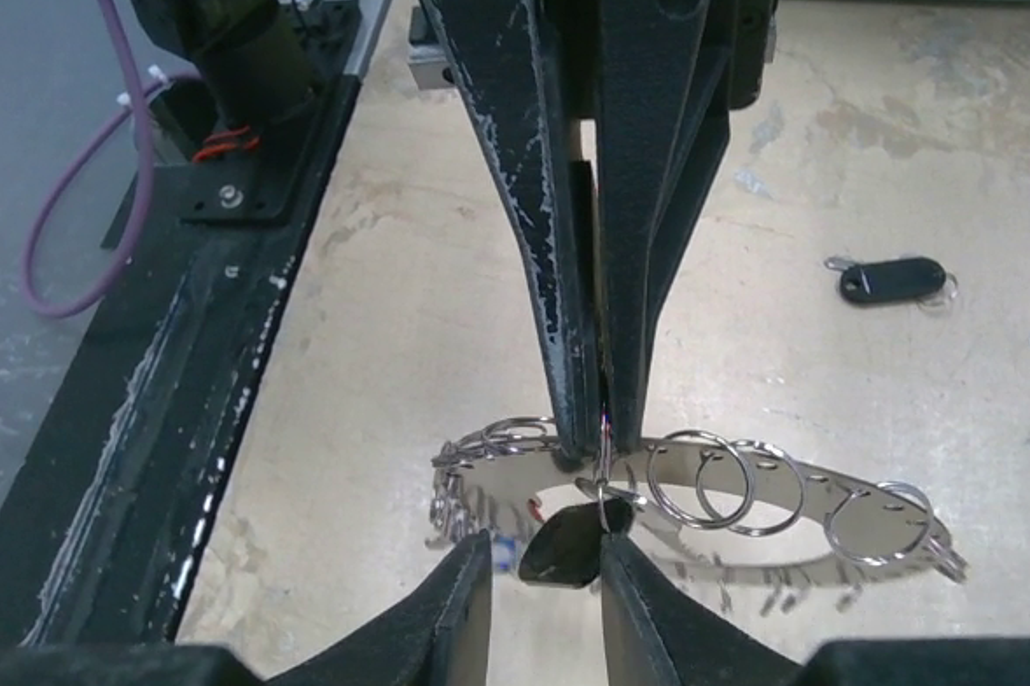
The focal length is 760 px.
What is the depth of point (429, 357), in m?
0.388
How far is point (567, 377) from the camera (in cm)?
13.4
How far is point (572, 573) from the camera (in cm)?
15.9
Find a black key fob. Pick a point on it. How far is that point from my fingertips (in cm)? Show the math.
Where the fingertips would meet: at (546, 531), depth: about 14.8 cm
Black key fob: at (904, 280), depth: about 36.1 cm
Ahead = object depth - fingertip depth = 36.1 - 14.8 = 21.3 cm
Right of the fingertips: about 16.8 cm
Down from the fingertips: about -8.2 cm
Total distance = sqrt(ahead^2 + right^2 + down^2) = sqrt(21.3^2 + 16.8^2 + (-8.2)^2) = 28.3 cm
